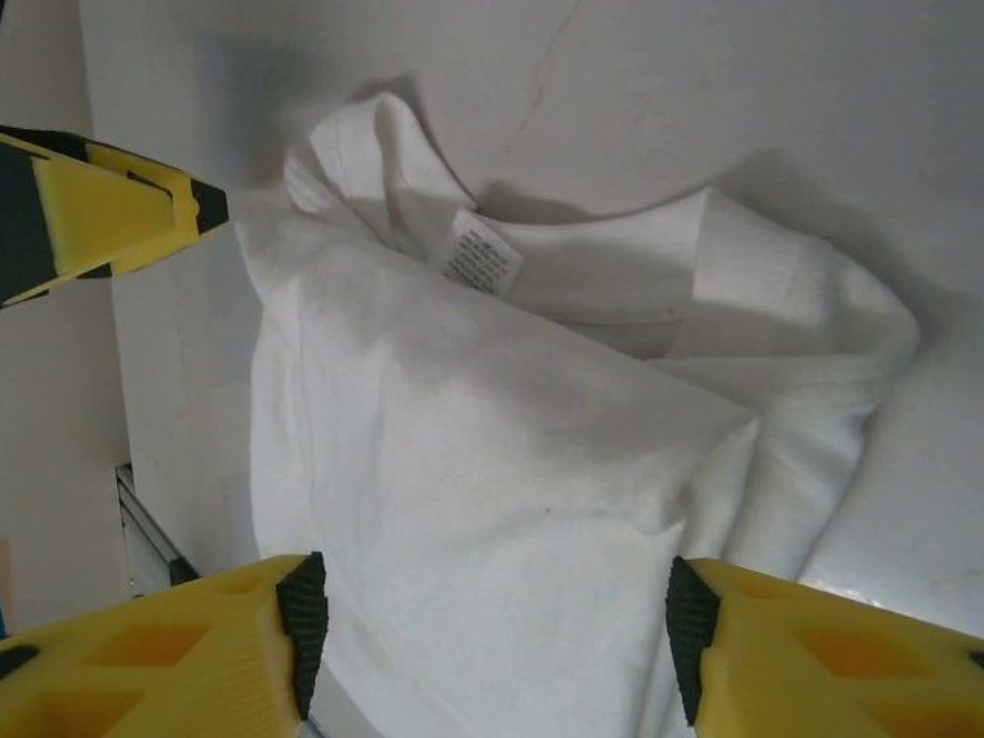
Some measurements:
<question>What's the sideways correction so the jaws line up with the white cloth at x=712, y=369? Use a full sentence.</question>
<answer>The side-to-side move that centers the gripper on the white cloth is 5.1 centimetres to the right.</answer>
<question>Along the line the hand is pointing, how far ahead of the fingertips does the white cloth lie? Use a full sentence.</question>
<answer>In the pointing direction, the distance still to close between the jaws and the white cloth is 5.9 centimetres.</answer>
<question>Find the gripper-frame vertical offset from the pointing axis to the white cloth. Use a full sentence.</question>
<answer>In the end effector frame, the vertical misalignment between the approach axis and the white cloth is 0.8 centimetres up.</answer>
